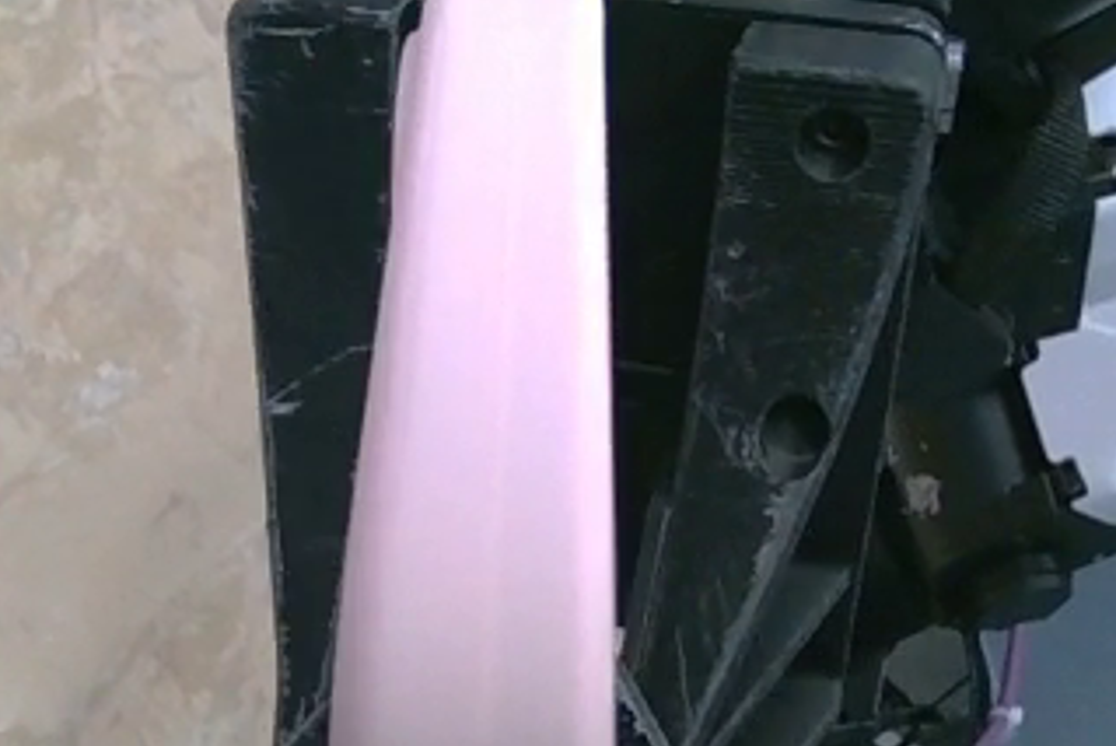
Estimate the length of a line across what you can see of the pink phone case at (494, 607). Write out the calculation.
True span ≈ 1.5 cm
Edges: (341, 607), (613, 607)
Span in the image = 613 − 341 = 272 px
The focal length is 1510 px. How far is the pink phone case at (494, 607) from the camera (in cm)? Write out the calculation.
Depth = focal length × true span / span in the image = 1510 × 1.5 / 272 = 8.3 cm
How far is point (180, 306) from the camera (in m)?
0.49
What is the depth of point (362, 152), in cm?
17.2
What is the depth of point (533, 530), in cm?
8.1
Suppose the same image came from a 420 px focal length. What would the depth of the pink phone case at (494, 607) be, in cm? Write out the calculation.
Depth = focal length × true span / span in the image = 420 × 1.5 / 272 = 2.3 cm
